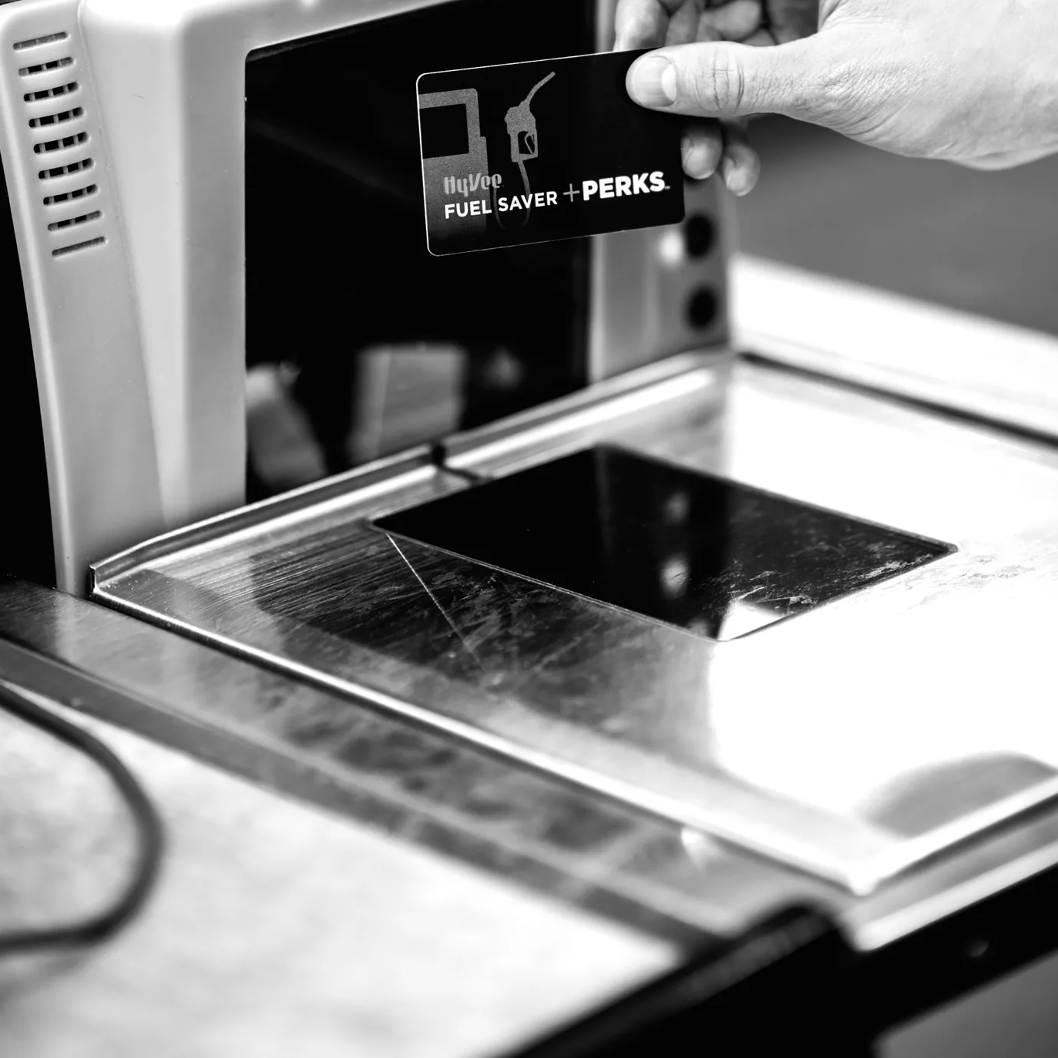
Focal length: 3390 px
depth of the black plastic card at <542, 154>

106.2 centimeters.

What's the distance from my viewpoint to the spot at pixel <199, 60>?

103.2 centimeters.

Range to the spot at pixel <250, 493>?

110.6 centimeters.

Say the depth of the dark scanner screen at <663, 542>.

107.5 centimeters.

